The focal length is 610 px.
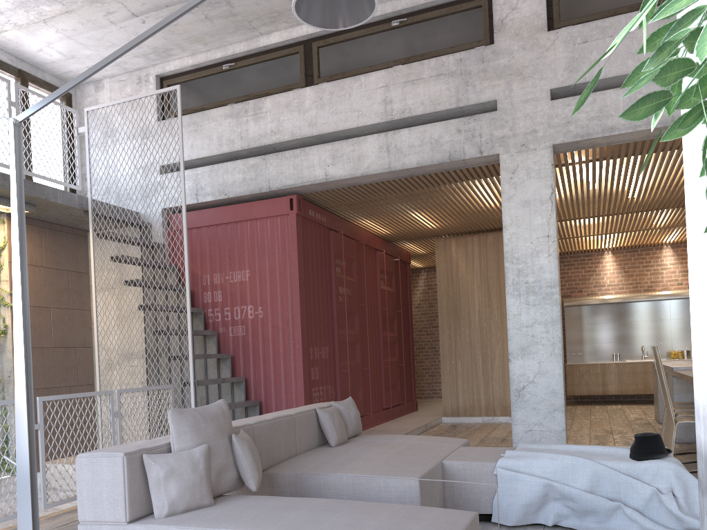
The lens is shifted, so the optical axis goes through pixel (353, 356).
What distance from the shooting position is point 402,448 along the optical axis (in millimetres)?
4885

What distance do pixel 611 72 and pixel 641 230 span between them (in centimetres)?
573

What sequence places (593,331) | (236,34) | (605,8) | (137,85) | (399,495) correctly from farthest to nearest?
(593,331)
(137,85)
(236,34)
(605,8)
(399,495)

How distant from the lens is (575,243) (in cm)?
1206

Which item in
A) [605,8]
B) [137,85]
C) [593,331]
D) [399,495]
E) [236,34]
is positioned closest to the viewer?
[399,495]

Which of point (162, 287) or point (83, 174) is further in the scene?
point (83, 174)

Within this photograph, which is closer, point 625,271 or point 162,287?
point 162,287

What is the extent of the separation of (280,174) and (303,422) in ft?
11.8

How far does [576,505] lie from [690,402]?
3.57 metres

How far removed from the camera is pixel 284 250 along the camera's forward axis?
24.1 feet

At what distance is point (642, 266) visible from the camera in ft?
42.4

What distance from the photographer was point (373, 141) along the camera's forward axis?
22.2 ft

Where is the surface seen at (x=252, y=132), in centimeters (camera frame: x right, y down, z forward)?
(-123, -271, 735)

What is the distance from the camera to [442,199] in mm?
8201

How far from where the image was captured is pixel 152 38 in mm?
7236

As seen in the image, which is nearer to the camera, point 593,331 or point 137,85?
point 137,85

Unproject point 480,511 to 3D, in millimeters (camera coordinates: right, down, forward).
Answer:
(902, 1101, 4286)

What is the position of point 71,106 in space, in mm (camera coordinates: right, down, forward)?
(-3856, -3414, 8279)

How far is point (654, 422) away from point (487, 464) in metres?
6.18

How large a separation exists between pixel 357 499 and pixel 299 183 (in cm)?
439

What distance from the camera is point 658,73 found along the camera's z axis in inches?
28.2

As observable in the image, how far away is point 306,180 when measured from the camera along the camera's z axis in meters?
7.09

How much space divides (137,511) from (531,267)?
15.0 feet
